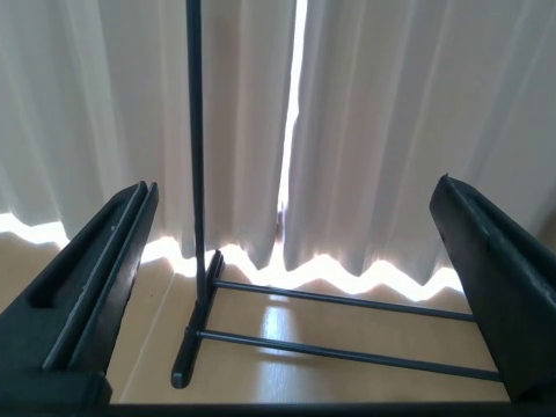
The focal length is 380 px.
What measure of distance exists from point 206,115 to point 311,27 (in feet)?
0.96

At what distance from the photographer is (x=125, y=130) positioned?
0.87m

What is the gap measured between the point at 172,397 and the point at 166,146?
0.56 m

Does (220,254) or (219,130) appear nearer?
(219,130)

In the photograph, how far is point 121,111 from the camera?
83.8 centimetres

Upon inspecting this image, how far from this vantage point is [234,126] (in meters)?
0.90

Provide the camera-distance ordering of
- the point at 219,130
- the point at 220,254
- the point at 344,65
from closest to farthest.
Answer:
1. the point at 344,65
2. the point at 219,130
3. the point at 220,254

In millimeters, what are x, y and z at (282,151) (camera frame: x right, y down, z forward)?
(8, -131, 869)

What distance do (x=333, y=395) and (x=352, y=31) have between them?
0.74 metres

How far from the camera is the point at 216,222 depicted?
1052 millimetres

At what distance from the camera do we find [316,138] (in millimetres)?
849

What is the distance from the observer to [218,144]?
909 millimetres

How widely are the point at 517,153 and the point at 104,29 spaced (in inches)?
35.24

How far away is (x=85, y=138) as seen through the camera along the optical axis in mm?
933

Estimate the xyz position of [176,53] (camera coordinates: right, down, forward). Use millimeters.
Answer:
(-205, -313, 762)

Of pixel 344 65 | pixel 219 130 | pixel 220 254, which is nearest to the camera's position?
pixel 344 65

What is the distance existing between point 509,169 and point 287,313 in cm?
61.5

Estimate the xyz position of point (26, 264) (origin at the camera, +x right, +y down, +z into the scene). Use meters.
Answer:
(-0.702, 0.156, 1.033)

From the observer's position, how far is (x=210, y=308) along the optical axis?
0.96 metres

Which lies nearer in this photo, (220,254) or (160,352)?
(160,352)

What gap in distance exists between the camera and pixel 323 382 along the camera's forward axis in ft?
2.72

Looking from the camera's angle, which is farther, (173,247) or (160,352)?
(173,247)

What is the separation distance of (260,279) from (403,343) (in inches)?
15.51
